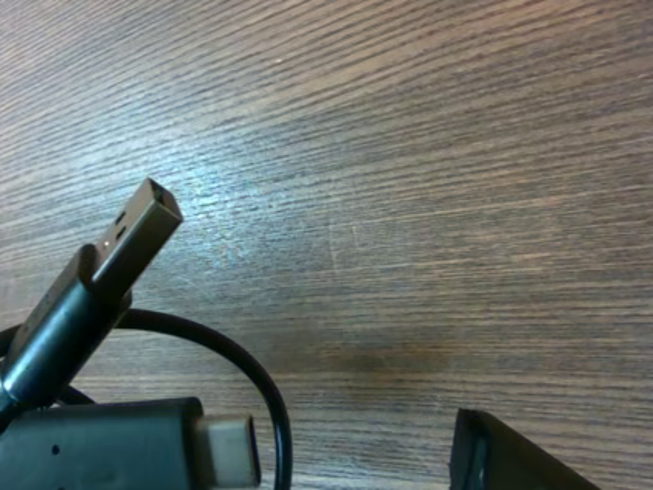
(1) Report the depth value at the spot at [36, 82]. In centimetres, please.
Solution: approx. 21.5 cm
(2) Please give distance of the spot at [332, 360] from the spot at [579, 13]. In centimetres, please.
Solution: approx. 11.8 cm
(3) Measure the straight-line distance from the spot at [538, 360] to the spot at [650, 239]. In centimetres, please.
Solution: approx. 4.0 cm
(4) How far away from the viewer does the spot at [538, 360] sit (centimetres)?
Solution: approx. 13.8 cm
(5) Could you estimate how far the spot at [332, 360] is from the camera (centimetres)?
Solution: approx. 16.2 cm
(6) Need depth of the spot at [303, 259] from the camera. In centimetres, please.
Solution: approx. 16.5 cm
